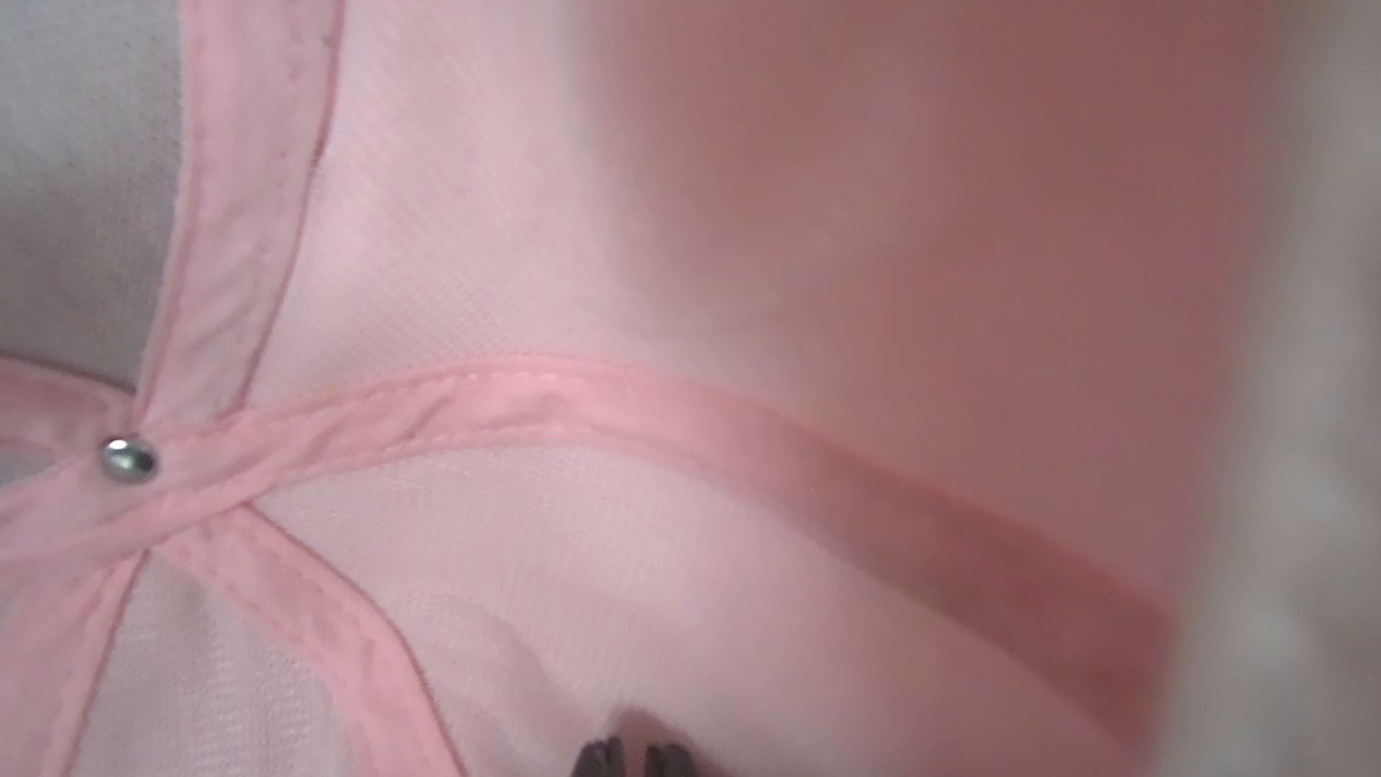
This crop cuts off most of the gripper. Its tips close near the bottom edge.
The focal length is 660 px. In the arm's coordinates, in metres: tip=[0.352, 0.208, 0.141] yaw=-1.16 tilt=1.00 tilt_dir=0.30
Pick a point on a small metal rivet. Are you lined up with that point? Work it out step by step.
Small metal rivet: at (124, 458)
Going straight down, the gripper lands at: (634, 769)
Offset right in the image ≈ -0.081 m
Offset up in the image ≈ 0.037 m
Image right, in the arm's axes = (cos(yaw), sin(yaw)) = (cos(-1.16), sin(-1.16)) = (0.399, -0.917)
Image up, in the arm's axes = (-sin(yaw), cos(yaw)) = (0.917, 0.399)
Move = offset right · image right + offset up · image up = -0.081 · (0.399, -0.917) + 0.037 · (0.917, 0.399) = (0.002, 0.089) m
Goal = tip + move = (0.352, 0.208) + (0.002, 0.089) = (0.354, 0.297) m
Distance to move = √(0.002² + 0.089²) = 0.089 m
Lined up (within 0.02 m)? 0.089 ≥ 0.02, so no
